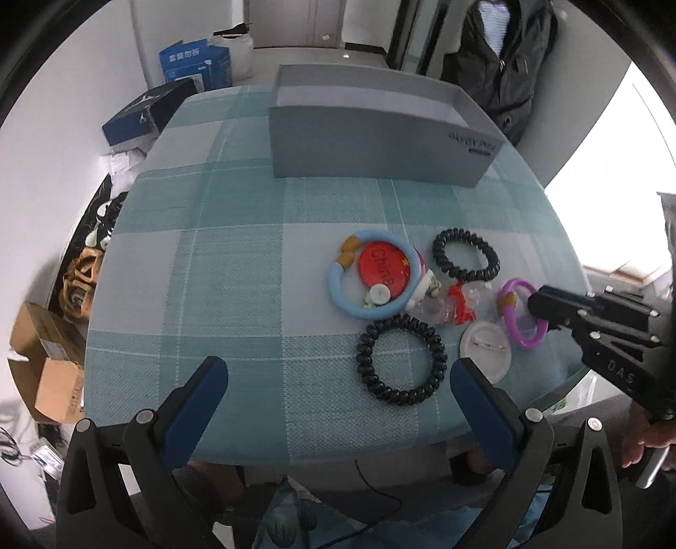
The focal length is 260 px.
Pixel column 347, row 308 has a depth from the camera of 14.0 cm.
From the lens, pixel column 474, row 403 is about 8.0 cm away.
Pixel column 134, row 203 and pixel column 530, row 151 sit about 65.4 cm from each other.
Relative to the camera, pixel column 530, row 151 sits at a depth of 38.0 cm.
The real-world distance between pixel column 260, row 389 and pixel column 347, row 308 is approximately 6.3 cm.
The direct distance between pixel column 474, row 403 and pixel column 241, row 129 works out to 27.2 cm.
From the lens, pixel column 134, row 203 is about 15.8 cm away.
